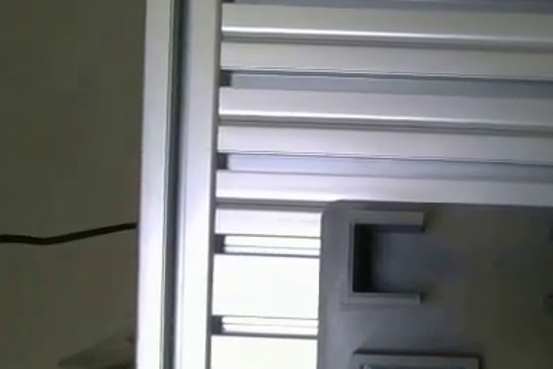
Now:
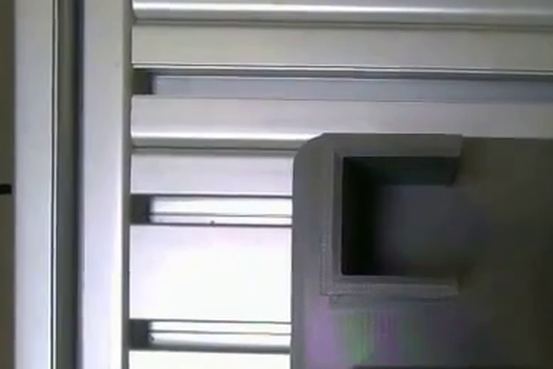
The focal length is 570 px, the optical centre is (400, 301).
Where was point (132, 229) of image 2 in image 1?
[215, 256]
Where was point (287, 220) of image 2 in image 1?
[317, 252]
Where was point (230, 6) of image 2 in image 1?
[281, 113]
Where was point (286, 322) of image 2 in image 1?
[315, 319]
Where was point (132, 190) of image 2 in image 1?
[216, 231]
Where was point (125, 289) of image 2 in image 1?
[209, 295]
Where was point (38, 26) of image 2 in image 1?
[157, 124]
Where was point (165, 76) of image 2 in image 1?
[238, 157]
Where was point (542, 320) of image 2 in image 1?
[478, 320]
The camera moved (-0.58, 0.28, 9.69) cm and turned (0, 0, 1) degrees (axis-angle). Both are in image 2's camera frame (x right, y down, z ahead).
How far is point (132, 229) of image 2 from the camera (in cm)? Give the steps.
In image 1: (215, 256)
Lens distortion: small
Without the rotation = (215, 256) rotated by (0, 0, -1) degrees = (214, 259)
Parallax in x = 214 - 132 = 82 px
Pixels from centre = 214 - 400 = -186 px
Depth = (focal length * move right - pixels from centre * move ahead) / parallax = (570 * (-0.58) - (-186) * 9.69) / 82 = (-330.6 - (-1802.34)) / 82 = 1471.74 / 82 = 17.9 cm
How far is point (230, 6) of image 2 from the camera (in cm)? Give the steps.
In image 1: (281, 113)
Lens distortion: small
Without the rotation = (281, 113) rotated by (0, 0, -1) degrees = (278, 115)
Parallax in y = 115 - 6 = 109 px
Pixels from centre = 115 - 301 = -186 px
Depth = (focal length * move down - pixels from centre * move ahead) / parallax = (570 * 0.28 - (-186) * 9.69) / 109 = (159.6 - (-1802.34)) / 109 = 1961.94 / 109 = 18.0 cm
